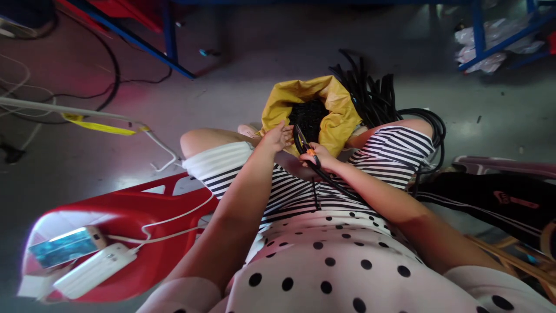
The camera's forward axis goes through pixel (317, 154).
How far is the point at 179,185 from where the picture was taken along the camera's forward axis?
2.630ft

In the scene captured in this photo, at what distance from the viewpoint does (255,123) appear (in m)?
0.814

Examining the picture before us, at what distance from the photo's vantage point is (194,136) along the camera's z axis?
1.040 feet

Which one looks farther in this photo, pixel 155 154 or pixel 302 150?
pixel 155 154

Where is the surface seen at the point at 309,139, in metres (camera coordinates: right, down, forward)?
(-0.045, -0.108, 0.730)

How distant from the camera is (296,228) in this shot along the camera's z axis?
0.850ft

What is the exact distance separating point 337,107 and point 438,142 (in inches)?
30.57

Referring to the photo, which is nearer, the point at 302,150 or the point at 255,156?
the point at 255,156

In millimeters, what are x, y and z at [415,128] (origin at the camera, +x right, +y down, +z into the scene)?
(254, -91, 356)

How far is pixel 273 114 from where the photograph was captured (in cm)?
60.0

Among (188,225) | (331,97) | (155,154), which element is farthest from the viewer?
(155,154)

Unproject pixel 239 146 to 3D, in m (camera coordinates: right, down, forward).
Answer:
(-0.202, -0.029, 0.356)

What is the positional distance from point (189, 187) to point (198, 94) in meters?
0.717

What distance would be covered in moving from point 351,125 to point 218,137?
0.608m

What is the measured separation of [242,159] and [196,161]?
95mm

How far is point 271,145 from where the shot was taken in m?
0.367

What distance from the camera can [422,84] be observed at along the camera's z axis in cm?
89.8

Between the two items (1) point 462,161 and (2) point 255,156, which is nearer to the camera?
(2) point 255,156

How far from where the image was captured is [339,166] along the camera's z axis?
0.346 m

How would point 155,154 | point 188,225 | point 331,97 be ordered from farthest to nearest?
point 155,154 → point 331,97 → point 188,225

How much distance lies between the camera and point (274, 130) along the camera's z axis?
0.390 m

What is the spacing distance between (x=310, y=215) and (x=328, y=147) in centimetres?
43.3

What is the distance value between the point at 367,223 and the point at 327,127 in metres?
0.513
